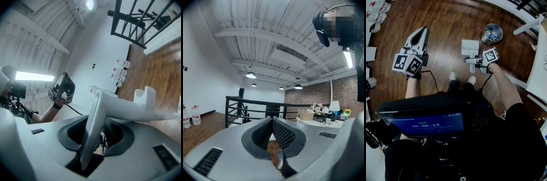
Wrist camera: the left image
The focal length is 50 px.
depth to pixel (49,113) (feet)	0.9
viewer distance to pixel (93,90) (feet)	6.8
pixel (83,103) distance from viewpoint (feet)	7.7
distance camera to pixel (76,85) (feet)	7.9
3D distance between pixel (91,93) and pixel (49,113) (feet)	6.8
